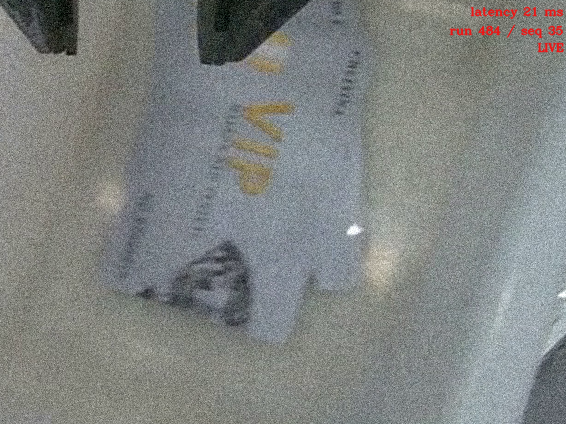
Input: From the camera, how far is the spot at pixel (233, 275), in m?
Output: 0.219
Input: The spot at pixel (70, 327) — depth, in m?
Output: 0.221
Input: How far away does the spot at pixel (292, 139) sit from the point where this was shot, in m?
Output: 0.221
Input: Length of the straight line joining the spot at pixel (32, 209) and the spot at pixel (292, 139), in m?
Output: 0.072
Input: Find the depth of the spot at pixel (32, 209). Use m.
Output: 0.201
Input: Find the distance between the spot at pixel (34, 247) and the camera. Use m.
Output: 0.211
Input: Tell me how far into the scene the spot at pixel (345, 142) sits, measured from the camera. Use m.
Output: 0.221
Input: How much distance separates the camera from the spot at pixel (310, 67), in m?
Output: 0.222
